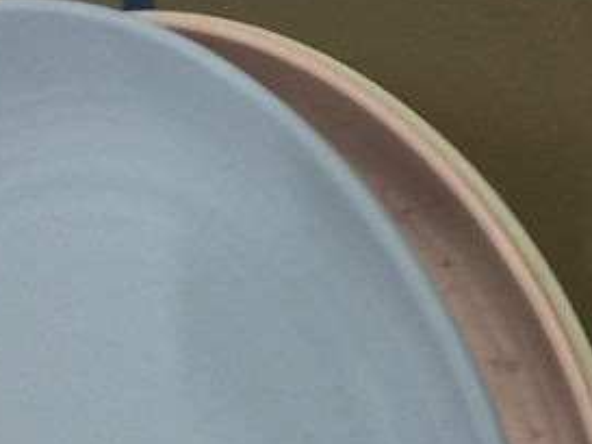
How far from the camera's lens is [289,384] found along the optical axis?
0.180m

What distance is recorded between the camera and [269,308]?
0.179 meters

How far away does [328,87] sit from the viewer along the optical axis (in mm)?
200

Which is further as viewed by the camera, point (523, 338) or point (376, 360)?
point (523, 338)

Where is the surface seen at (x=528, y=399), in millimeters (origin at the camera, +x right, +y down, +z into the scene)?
(45, 35, 194)

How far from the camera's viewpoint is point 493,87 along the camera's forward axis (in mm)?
214

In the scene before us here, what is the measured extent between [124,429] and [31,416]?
2.4cm

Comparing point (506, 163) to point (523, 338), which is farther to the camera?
point (506, 163)

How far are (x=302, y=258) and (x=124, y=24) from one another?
0.049m

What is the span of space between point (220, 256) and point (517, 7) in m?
0.084

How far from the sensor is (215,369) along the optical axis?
0.189 meters

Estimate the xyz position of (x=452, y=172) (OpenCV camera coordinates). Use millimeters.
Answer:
(30, -9, 191)

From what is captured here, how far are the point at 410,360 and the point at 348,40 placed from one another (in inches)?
3.75

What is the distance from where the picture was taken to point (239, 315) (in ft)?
0.601

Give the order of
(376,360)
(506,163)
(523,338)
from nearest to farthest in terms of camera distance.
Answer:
(376,360) < (523,338) < (506,163)

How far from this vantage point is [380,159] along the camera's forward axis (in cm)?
20.1

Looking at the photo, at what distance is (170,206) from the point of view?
0.612 ft

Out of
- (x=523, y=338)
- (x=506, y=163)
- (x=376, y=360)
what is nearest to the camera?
(x=376, y=360)

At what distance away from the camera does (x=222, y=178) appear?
17.7 centimetres

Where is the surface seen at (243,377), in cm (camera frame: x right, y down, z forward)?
(-0.9, 2.8, 18.5)

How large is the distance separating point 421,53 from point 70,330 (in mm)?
93

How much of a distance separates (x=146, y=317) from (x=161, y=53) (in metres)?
0.052
